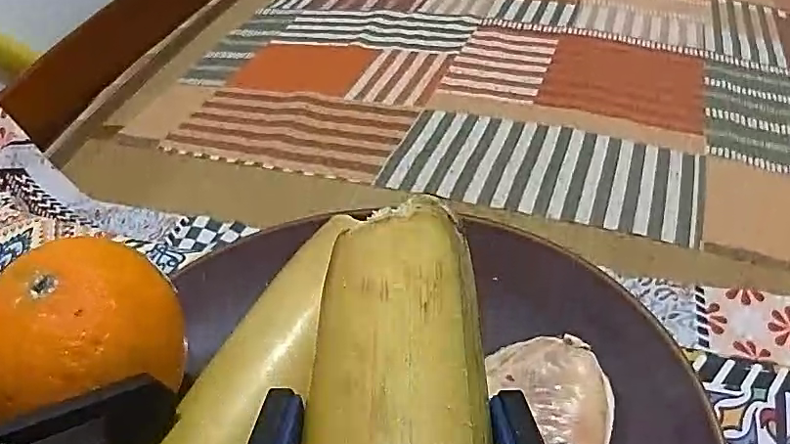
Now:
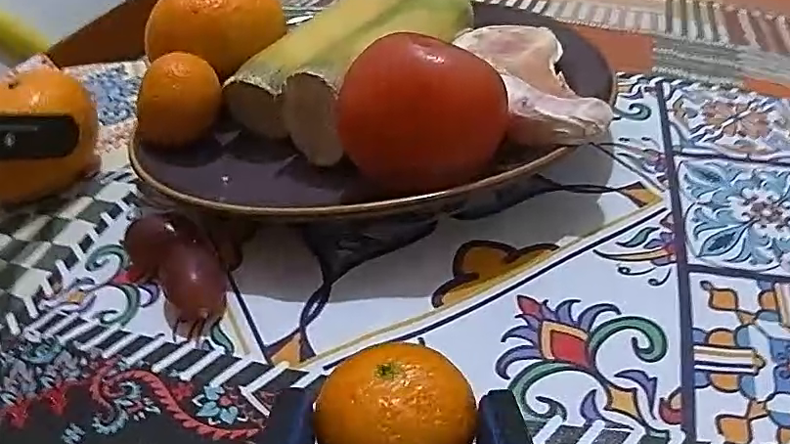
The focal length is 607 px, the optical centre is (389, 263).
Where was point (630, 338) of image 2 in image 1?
out of view
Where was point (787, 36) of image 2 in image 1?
out of view
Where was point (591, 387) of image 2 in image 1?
out of view
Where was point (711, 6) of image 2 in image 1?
[762, 11]
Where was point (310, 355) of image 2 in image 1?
out of view
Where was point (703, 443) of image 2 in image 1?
out of view
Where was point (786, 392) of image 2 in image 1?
out of view
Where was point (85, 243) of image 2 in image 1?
out of view
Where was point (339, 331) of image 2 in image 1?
out of view
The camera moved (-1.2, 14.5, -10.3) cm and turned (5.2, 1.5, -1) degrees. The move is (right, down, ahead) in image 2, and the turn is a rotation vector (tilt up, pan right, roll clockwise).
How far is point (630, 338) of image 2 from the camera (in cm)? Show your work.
Same point in image 1: out of view, so can't triangulate
Depth ≈ 15.2 cm
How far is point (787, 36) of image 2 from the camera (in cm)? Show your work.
Same point in image 1: out of view, so can't triangulate
Depth ≈ 76.0 cm
